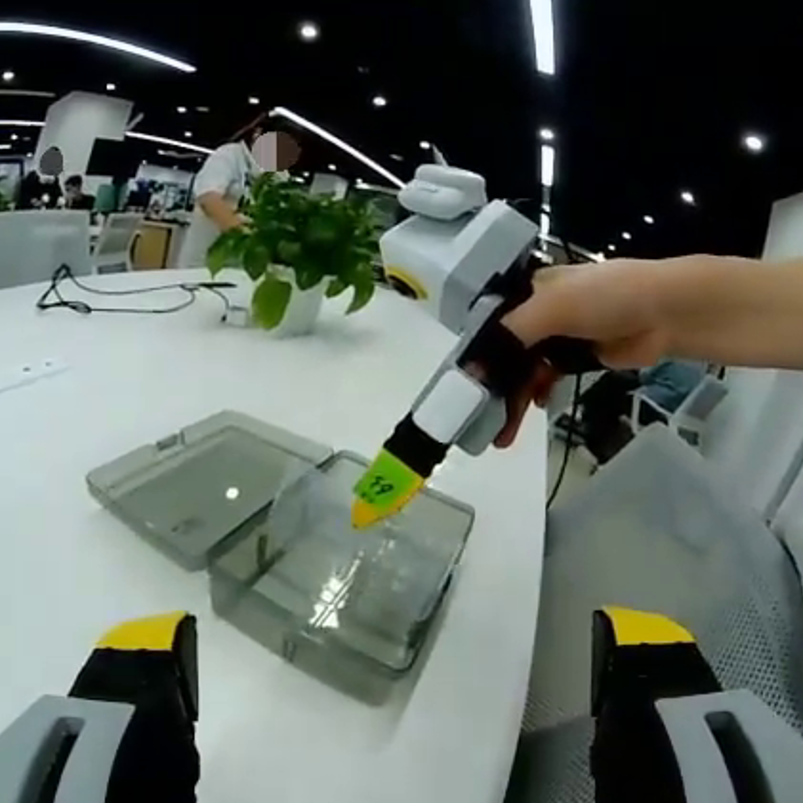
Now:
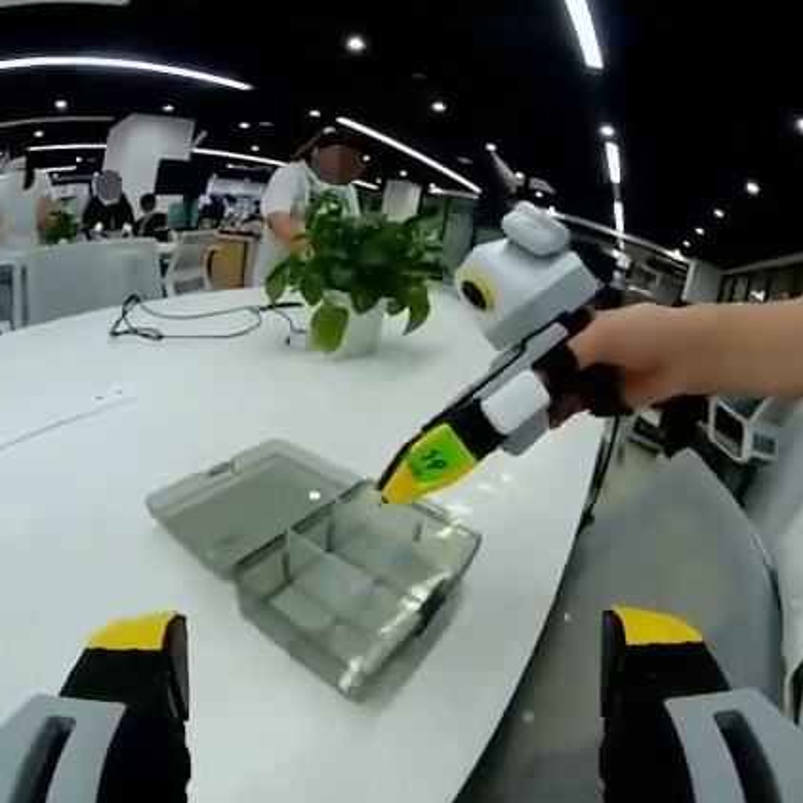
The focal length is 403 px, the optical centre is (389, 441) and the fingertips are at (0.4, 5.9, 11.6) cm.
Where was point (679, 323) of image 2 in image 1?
[662, 278]
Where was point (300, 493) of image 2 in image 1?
[263, 468]
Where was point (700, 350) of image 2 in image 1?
[685, 313]
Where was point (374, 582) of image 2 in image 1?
[361, 565]
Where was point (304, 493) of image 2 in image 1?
[267, 468]
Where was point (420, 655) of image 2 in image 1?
[427, 644]
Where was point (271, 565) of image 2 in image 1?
[246, 549]
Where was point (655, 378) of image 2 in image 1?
[635, 347]
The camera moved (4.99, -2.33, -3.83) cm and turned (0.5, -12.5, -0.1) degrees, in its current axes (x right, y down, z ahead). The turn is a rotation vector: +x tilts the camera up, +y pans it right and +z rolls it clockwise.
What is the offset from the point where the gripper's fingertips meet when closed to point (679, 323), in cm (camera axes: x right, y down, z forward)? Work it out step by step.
Match in image 1: (662, 278)
Lens distortion: too large to triangulate
Depth by eye ≈ 19.0 cm
Right of the camera ≈ 17.6 cm
Down from the camera ≈ -7.2 cm
Offset = (right, down, depth) - fingertips = (17.6, -7.2, 19.0) - (0.4, 5.9, 11.6) = (17.2, -13.1, 7.4) cm
Would closing now pinch that exact spot? no
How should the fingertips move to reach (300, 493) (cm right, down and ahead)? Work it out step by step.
Match in image 1: (263, 468)
Lens distortion: small
Without the rotation = (263, 468) rotated by (-0.5, 12.5, 0.1) degrees = (355, 470)
Disparity in x = 355 - 300 = 55 px
Pixels from centre = 355 - 389 = -34 px
Depth = (focal length · move right - pixels from centre · move ahead) / disparity = (403 · 4.99 - (-34) · (-3.83)) / 55 = (2010.97 - 130.22) / 55 = 1880.75 / 55 = 34.2 cm
Right of the camera ≈ -7.8 cm
Down from the camera ≈ 4.5 cm
Offset = (right, down, depth) - fingertips = (-7.8, 4.5, 34.2) - (0.4, 5.9, 11.6) = (-8.2, -1.4, 22.6) cm
Would closing now pinch that exact spot? no
